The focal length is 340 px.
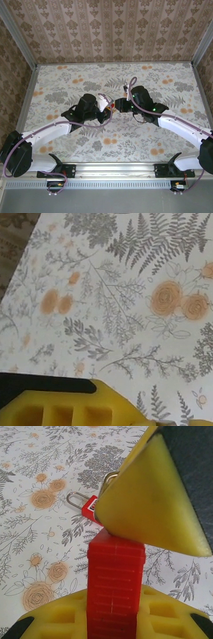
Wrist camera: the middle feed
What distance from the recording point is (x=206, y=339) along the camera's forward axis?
311mm

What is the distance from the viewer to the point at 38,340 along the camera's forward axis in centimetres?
51.2

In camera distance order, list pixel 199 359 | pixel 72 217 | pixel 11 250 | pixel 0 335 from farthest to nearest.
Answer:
pixel 11 250 > pixel 0 335 > pixel 72 217 > pixel 199 359

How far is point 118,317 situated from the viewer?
40.8cm

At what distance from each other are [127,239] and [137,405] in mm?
209

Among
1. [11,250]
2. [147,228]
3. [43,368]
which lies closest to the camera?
[147,228]

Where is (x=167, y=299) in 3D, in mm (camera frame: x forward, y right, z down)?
(360, 66, -21)

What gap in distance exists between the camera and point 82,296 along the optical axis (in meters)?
0.470

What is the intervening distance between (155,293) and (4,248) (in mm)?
421

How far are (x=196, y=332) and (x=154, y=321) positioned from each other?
5.6 cm

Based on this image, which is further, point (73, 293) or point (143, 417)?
point (73, 293)

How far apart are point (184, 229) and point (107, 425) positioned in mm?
291

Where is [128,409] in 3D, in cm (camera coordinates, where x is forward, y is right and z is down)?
(13.2, 0.9, 3.4)

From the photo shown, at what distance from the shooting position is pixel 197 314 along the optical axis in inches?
12.84

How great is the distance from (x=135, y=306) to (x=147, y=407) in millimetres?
115

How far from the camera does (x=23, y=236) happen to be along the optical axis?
713 millimetres

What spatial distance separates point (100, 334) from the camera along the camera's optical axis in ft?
1.380

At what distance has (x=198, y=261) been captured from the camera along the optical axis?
0.344m

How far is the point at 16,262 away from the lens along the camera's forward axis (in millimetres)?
717

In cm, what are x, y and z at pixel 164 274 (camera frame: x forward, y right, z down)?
(37.3, 6.4, -4.9)

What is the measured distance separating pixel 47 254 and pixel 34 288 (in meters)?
0.058

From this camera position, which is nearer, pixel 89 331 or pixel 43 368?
pixel 89 331

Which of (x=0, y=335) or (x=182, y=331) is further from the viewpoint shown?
(x=0, y=335)
